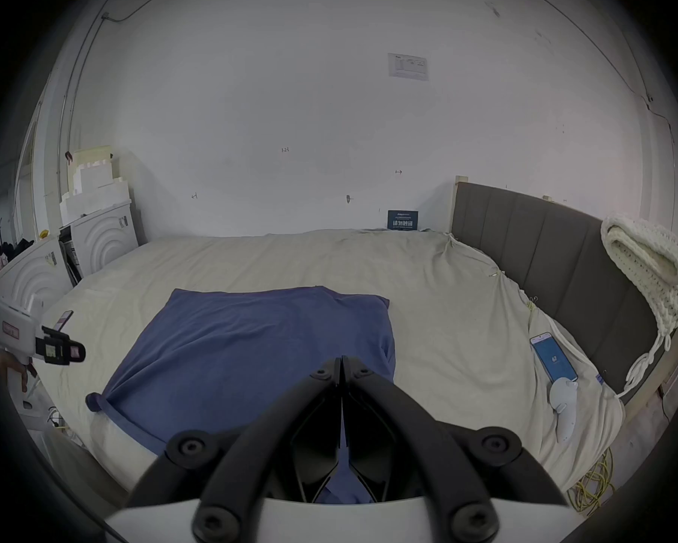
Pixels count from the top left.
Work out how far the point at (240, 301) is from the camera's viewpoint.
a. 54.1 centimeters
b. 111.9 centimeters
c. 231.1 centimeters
a.
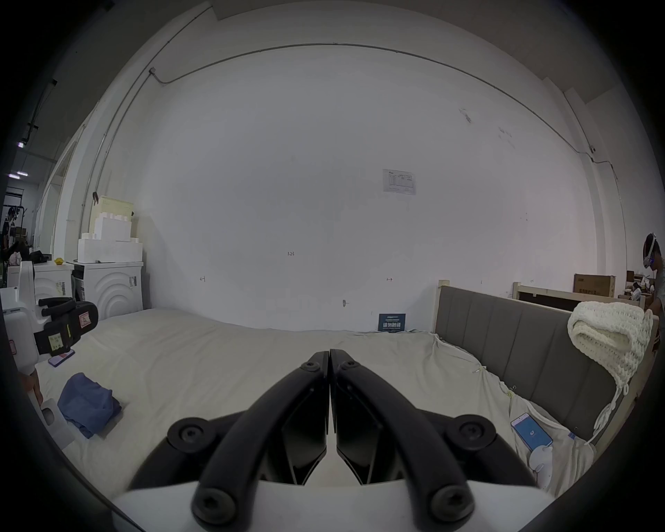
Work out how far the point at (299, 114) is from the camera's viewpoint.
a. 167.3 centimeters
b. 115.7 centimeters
b.
